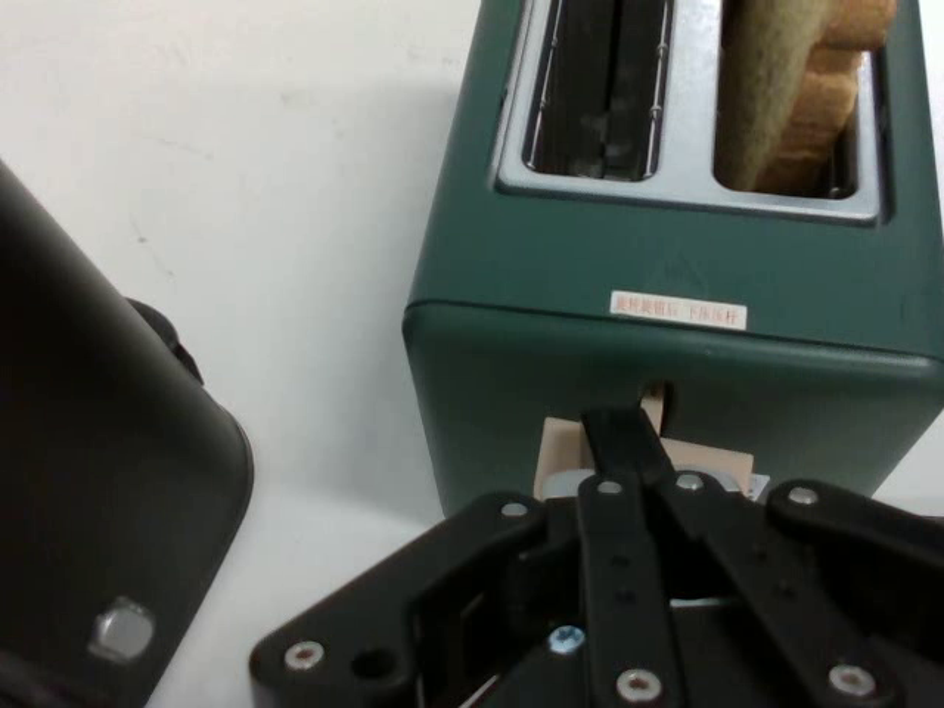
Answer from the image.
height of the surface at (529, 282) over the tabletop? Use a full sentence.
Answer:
The surface at (529, 282) is 16.2 centimetres above the tabletop.
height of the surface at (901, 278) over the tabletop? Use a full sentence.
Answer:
Measured up from the tabletop, the surface at (901, 278) is at 16.2 centimetres.
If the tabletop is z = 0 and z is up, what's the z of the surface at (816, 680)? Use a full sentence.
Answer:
The surface at (816, 680) is 23.9 centimetres above the tabletop.
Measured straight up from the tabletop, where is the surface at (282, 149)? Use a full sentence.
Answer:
Relative to the tabletop, the height of the surface at (282, 149) is 0.0 centimetres.
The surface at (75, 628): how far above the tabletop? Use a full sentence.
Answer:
Measured up from the tabletop, the surface at (75, 628) is at 6.9 centimetres.
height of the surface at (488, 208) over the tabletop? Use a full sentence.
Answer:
The surface at (488, 208) is 16.2 centimetres above the tabletop.
